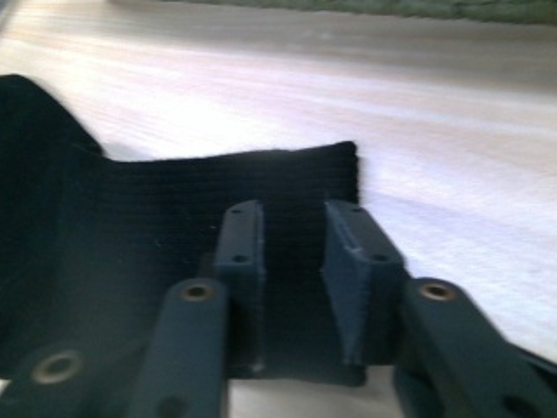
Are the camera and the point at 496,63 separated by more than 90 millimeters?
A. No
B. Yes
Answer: B
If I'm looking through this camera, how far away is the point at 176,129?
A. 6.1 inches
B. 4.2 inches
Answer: A
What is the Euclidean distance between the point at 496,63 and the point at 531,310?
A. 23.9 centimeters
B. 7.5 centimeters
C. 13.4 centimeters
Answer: B
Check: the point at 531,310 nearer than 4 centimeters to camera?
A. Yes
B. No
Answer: B
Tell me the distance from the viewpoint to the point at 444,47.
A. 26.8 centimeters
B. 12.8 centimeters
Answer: B
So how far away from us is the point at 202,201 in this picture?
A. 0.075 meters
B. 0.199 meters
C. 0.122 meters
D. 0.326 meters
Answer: C
